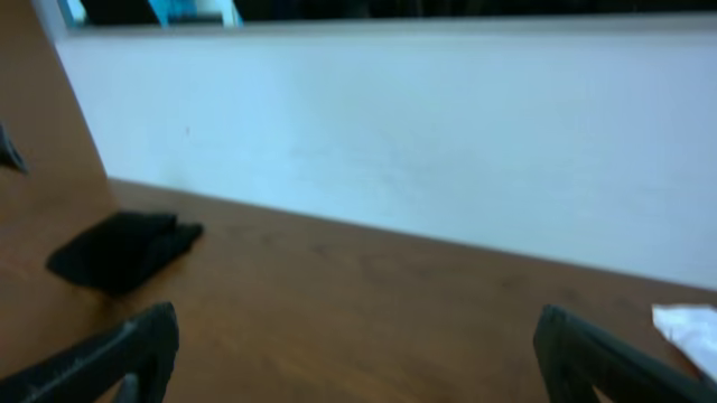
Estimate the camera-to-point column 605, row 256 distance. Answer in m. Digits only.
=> 0.590
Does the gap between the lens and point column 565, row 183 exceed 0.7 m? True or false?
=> False.
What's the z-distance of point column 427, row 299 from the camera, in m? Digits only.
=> 0.557
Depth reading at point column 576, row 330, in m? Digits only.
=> 0.079
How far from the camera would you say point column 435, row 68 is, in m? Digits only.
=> 0.554
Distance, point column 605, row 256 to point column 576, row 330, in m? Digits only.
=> 0.629
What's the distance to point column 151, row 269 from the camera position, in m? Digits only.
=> 0.627
